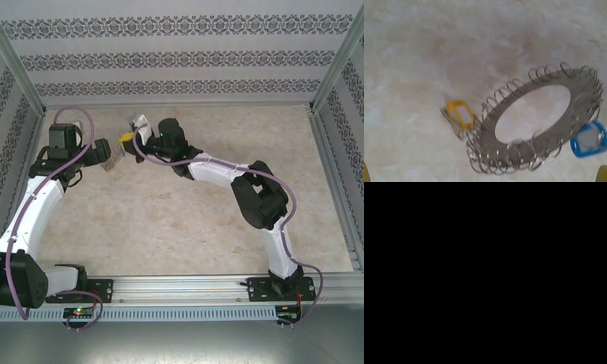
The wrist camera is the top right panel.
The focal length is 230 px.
**How far is the surface at (429, 76) from where the picture was taken? Reply in plain English.**
Approximately 32.4 centimetres.

**Farther one, the surface at (442, 177) or the surface at (568, 3)? Reply in plain English.**
That's the surface at (568, 3).

**How far is the surface at (570, 36) beyond the surface at (470, 79) as seen from the camera? Reply in plain English.**
The surface at (570, 36) is farther by 7.1 centimetres.

**Find the depth of the surface at (451, 38). Reply in plain English.**
It's 35.3 centimetres away.

**How far off is the surface at (368, 9) from whoever took this picture? Reply in plain English.**
Roughly 34.0 centimetres from the viewpoint.

